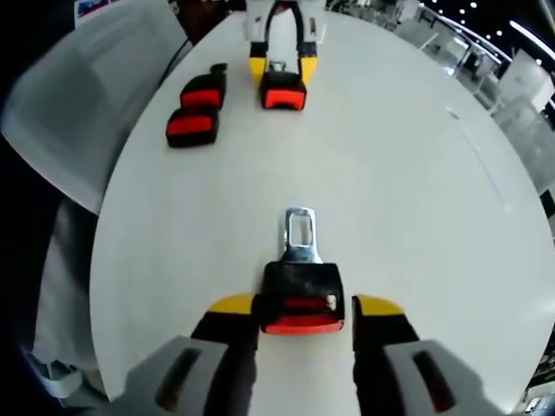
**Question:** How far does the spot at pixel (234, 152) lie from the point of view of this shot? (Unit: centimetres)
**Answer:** ~18.8 centimetres.

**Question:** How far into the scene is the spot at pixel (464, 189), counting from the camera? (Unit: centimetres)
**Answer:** ~20.2 centimetres.

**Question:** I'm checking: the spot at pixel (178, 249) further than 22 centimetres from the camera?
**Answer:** No.

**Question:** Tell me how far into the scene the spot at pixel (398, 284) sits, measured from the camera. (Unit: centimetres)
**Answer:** ~14.1 centimetres.

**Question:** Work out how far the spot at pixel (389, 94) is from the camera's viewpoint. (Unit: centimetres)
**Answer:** ~29.1 centimetres.

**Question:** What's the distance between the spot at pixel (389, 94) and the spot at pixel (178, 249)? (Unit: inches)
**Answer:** ~15.6 inches.

